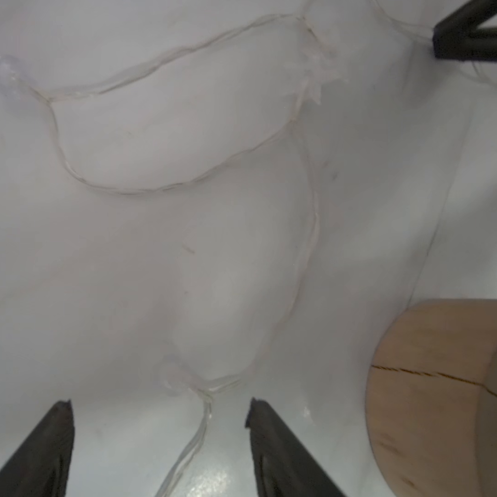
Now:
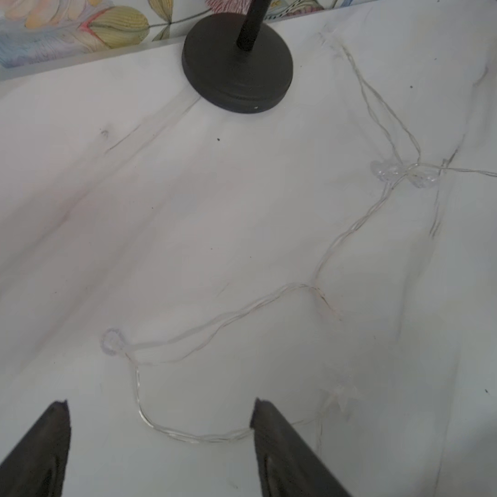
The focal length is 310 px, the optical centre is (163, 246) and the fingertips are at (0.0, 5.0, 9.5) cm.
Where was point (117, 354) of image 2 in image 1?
[17, 89]
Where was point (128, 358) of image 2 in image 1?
[35, 95]
